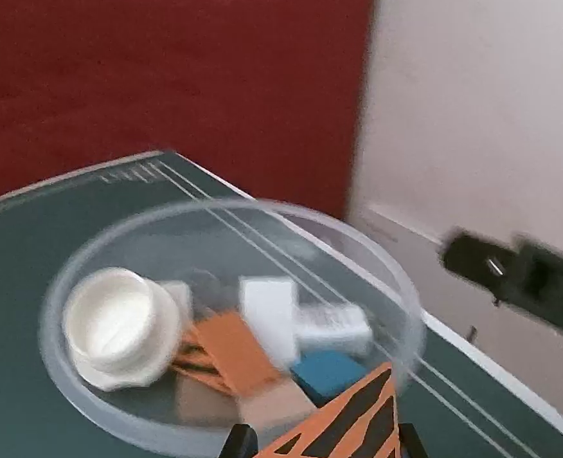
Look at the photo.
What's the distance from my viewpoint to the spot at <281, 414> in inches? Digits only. 6.6
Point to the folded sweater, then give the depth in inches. folded sweater not visible
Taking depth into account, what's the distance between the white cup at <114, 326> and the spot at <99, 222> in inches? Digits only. 10.2
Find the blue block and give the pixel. <328, 374>
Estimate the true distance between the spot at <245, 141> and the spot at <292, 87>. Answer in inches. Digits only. 6.3
